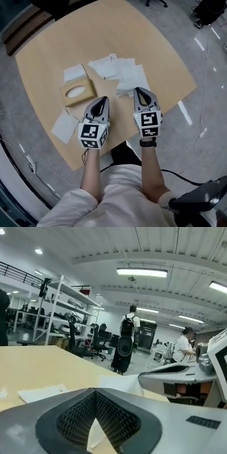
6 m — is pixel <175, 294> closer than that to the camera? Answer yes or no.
Yes
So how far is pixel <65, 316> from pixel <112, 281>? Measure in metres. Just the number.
2.27
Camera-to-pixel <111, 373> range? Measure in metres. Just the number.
0.66
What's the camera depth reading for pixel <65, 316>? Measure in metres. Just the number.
2.49
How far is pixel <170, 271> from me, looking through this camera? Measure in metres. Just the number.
2.25
